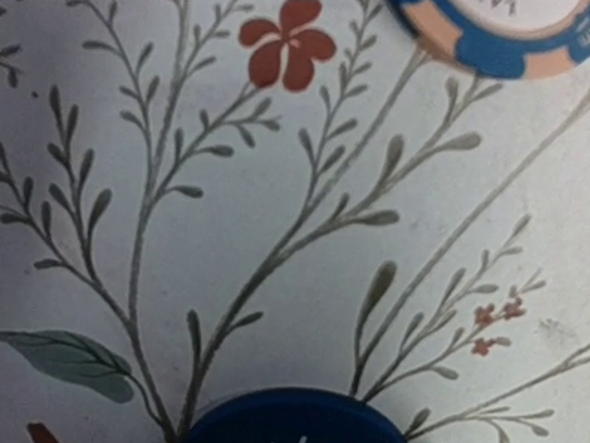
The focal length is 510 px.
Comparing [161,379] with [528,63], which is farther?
[161,379]

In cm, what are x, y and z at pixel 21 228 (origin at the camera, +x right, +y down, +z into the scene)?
(-4.7, 0.1, 7.9)

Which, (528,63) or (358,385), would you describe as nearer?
(528,63)

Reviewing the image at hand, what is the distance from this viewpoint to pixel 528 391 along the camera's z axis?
87mm

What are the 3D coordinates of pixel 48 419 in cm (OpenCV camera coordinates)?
(-5.0, 4.0, 9.0)

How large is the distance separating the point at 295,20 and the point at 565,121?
46 millimetres

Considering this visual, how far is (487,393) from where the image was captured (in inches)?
3.42

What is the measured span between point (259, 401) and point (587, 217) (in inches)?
2.60

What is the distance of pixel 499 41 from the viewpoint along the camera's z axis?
6.5 cm

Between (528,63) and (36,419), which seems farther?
(36,419)

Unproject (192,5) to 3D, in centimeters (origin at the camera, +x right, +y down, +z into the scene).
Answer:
(-1.5, -3.2, 7.0)

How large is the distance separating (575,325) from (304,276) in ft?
0.170

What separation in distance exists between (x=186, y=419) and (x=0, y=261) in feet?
0.148

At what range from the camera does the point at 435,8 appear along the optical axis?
0.211ft

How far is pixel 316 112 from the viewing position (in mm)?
74

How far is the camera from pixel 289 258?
80mm

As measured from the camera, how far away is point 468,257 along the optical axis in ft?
0.262

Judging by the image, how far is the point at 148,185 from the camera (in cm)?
7.7

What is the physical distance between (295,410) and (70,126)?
0.062 metres

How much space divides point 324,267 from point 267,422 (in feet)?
0.102

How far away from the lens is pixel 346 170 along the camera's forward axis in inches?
3.01
